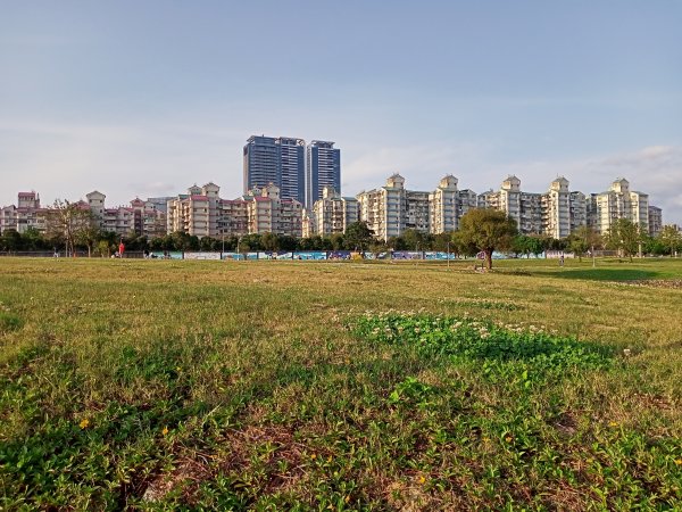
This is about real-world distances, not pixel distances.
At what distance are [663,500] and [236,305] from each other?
8.20 meters

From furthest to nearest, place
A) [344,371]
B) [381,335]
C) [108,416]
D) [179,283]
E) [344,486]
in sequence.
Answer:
[179,283] → [381,335] → [344,371] → [108,416] → [344,486]

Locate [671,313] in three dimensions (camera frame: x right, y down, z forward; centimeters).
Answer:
(807, 140, 1251)

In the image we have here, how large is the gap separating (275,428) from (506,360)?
314 cm

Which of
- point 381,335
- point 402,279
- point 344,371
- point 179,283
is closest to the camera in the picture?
point 344,371

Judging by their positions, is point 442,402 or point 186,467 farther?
point 442,402

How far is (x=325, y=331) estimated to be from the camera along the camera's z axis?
761 cm

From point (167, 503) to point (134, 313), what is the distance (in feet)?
19.6

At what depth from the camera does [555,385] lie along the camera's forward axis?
522cm

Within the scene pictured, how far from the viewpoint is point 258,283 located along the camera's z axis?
18.1m

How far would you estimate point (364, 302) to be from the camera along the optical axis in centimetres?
1215

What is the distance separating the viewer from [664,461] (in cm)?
368

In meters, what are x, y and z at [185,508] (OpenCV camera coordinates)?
(-1.06, 1.72, 3.49)

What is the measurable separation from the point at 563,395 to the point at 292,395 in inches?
101

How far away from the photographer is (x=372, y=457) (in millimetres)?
3840

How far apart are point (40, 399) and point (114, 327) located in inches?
113

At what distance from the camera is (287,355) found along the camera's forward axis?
6.11 metres

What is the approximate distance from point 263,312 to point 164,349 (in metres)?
3.46

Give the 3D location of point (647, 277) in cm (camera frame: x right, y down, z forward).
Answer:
(2523, 173, 4216)

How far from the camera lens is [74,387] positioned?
495cm

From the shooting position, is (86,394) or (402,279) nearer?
(86,394)

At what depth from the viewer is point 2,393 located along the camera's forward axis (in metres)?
4.77
